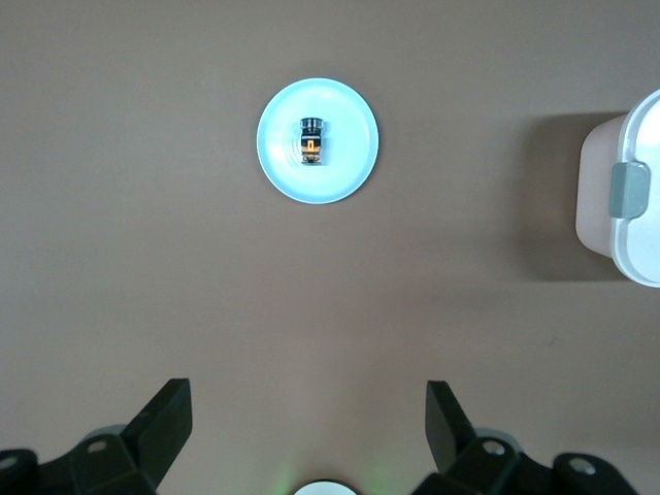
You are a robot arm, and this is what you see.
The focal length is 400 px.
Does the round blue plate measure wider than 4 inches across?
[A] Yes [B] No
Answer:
A
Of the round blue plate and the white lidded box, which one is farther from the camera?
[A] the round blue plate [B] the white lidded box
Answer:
A
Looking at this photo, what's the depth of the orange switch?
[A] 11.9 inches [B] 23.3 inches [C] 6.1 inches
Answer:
B
